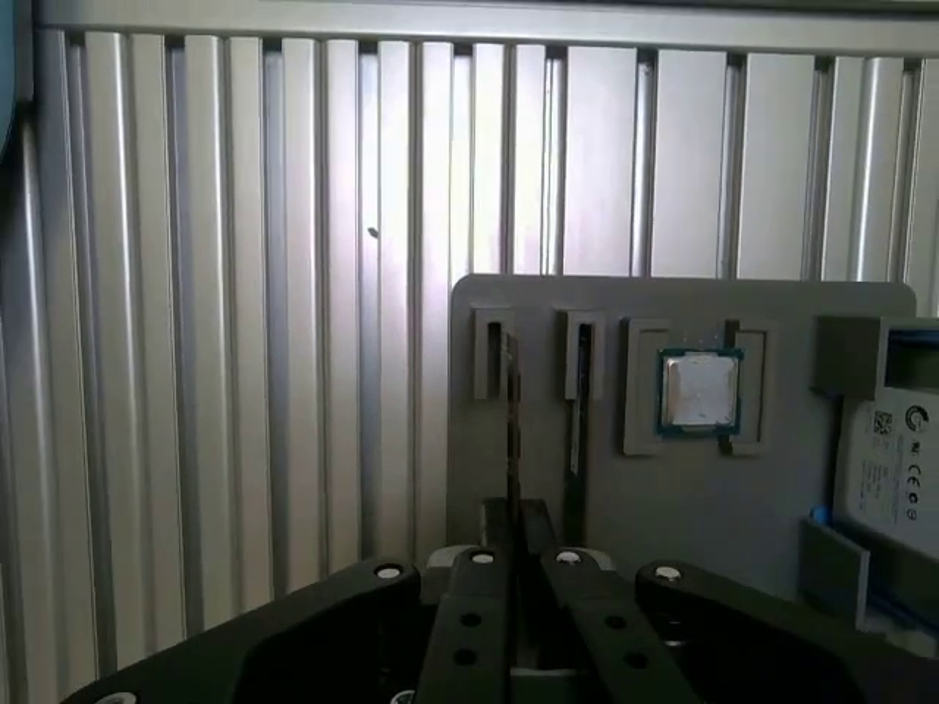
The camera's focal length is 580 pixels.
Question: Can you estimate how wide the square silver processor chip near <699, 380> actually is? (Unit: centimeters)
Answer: About 3.2 centimeters

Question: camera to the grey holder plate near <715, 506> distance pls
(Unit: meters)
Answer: About 0.256 meters

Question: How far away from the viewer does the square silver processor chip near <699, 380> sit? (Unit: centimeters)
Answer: About 23.9 centimeters

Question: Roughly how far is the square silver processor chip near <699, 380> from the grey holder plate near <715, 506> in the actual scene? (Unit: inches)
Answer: About 2.4 inches

